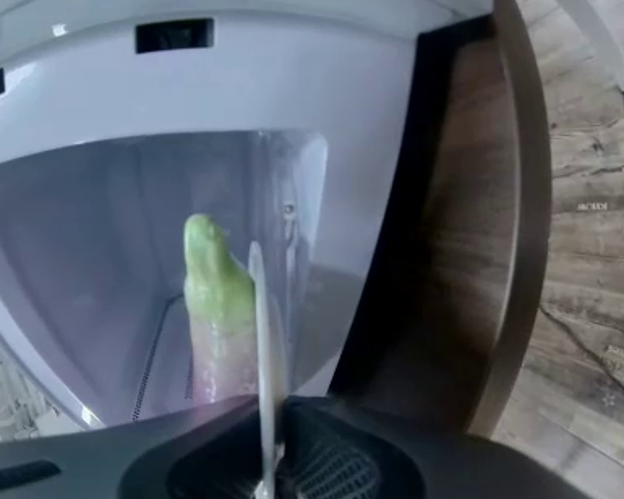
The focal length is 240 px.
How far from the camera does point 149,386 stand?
232mm

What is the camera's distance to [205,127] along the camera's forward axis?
0.233 feet

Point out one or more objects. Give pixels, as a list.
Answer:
- plate [268,368]

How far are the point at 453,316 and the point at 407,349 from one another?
0.112 ft

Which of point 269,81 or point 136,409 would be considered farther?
point 136,409

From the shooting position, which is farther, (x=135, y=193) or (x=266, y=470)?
(x=135, y=193)

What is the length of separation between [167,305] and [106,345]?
175mm

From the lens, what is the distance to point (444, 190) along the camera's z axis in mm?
95

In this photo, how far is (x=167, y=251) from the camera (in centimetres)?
34.4

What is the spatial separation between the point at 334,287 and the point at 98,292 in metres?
0.23

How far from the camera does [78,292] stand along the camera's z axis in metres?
0.15

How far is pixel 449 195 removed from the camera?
0.304 feet

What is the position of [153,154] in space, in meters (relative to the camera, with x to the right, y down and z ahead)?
(-0.204, -0.130, 0.273)

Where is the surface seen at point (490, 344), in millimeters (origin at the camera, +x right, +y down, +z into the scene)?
(63, 31, 74)

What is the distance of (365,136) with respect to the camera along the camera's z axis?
86mm

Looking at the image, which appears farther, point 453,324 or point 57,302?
point 57,302

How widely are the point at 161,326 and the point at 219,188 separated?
227mm

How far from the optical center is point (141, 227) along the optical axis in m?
0.29
